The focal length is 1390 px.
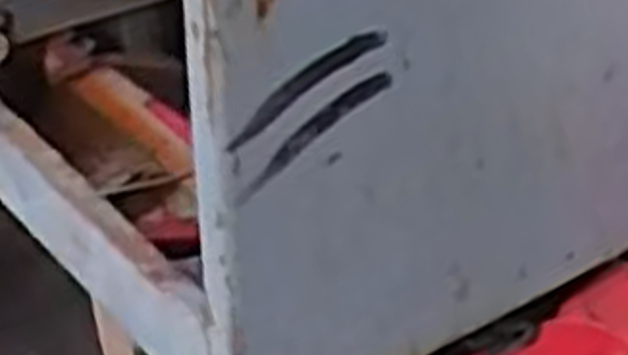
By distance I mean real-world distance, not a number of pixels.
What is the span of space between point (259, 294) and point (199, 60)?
0.505ft

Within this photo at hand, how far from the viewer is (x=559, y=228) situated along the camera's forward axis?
2.895 feet

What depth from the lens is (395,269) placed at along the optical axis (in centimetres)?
81.8

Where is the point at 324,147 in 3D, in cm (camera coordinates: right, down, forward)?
(0.6, -1.6, 73.8)

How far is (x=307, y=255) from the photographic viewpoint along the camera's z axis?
77.1 centimetres

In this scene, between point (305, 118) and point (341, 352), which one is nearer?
point (305, 118)

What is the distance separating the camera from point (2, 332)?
124.4cm

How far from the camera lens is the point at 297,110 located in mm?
713

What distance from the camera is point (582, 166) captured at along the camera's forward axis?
863mm

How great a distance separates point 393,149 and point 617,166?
190 millimetres

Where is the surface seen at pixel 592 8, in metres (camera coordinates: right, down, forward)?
(0.162, -0.099, 0.805)

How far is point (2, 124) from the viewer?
969 millimetres

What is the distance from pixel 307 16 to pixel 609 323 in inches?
17.77

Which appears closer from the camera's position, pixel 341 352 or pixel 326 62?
pixel 326 62

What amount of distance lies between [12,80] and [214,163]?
0.417 metres

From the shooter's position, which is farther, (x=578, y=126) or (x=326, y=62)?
(x=578, y=126)

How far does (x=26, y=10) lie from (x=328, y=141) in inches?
15.41

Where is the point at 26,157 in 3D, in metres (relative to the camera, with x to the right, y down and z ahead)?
(-0.190, -0.013, 0.948)

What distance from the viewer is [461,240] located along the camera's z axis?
84.0 centimetres

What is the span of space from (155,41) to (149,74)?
0.032 metres

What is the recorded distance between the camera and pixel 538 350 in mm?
1011
